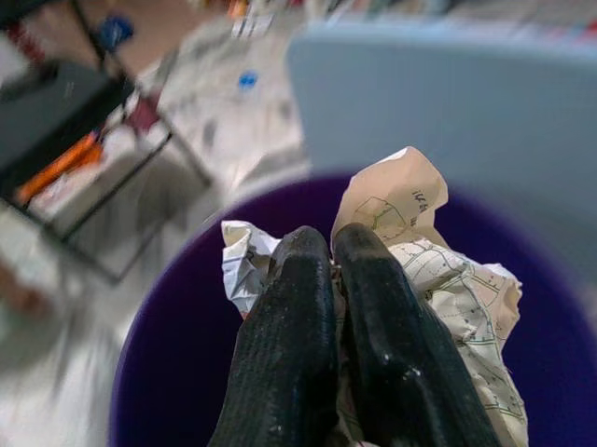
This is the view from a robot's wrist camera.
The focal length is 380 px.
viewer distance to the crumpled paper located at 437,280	9 cm
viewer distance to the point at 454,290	9 cm
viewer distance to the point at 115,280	104 cm
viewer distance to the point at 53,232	94 cm
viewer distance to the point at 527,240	21 cm
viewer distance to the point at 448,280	9 cm
